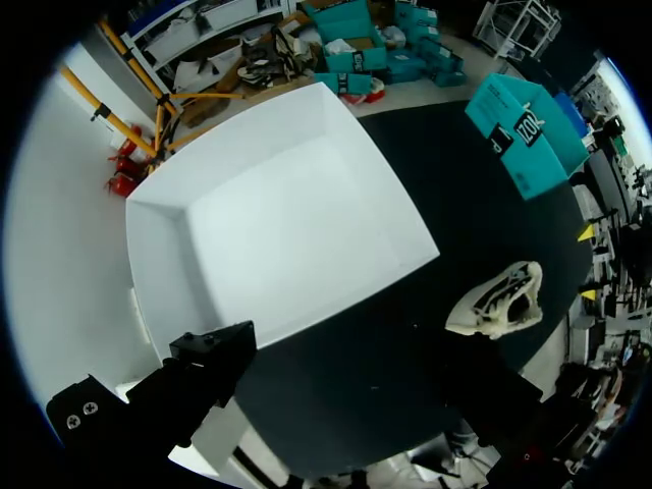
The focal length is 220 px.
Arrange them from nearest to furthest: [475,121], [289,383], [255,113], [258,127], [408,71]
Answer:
[255,113]
[258,127]
[289,383]
[475,121]
[408,71]

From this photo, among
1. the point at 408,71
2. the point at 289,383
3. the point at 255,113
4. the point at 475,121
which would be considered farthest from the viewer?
the point at 408,71

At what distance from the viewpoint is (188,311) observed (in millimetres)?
313

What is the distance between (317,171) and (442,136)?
0.299 m

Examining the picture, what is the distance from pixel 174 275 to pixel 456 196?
0.557 meters

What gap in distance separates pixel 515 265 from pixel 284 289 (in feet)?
1.491

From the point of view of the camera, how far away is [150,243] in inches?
10.89

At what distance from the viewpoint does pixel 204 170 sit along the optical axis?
311 mm

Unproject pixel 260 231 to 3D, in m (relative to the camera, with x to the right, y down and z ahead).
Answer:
(-0.123, -0.031, 0.357)

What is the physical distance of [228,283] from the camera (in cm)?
34.5

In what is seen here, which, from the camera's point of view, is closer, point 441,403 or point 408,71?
point 441,403

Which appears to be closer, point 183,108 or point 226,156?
point 226,156

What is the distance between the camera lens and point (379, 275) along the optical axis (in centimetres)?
34.2

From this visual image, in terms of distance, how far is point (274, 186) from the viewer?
369mm

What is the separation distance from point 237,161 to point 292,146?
0.109 meters

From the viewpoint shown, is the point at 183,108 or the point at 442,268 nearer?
the point at 442,268

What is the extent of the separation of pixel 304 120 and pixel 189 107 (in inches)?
66.71

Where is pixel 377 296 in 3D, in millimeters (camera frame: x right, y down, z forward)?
(75, 76, 339)

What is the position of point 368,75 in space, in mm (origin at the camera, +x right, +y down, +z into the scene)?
(215, -1019, 943)

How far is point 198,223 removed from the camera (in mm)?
363

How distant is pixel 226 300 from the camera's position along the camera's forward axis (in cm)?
34.1

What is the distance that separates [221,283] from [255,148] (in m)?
0.246

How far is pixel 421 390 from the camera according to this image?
1.018 ft
